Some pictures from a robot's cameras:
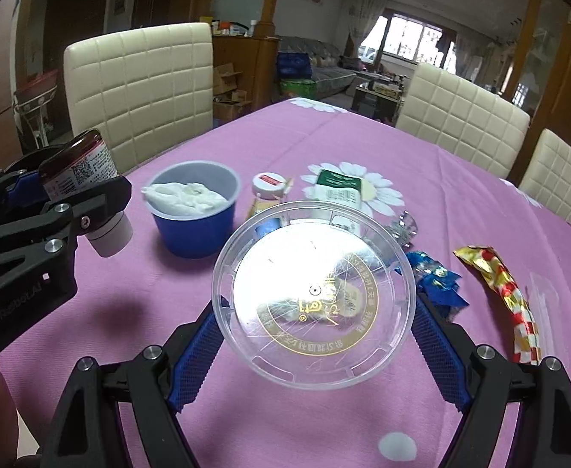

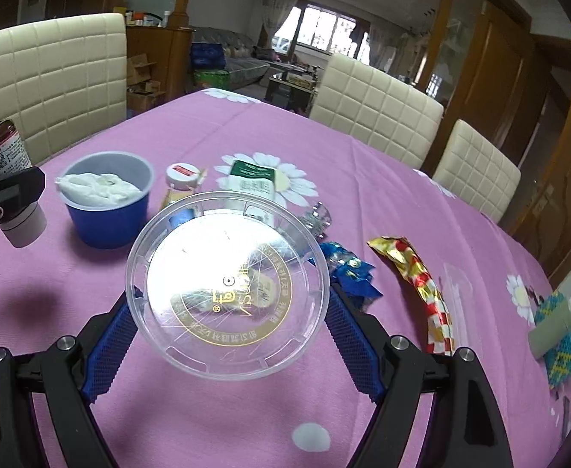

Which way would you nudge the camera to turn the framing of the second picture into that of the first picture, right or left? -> left
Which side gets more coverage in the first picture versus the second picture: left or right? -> left
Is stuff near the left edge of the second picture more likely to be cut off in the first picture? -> no
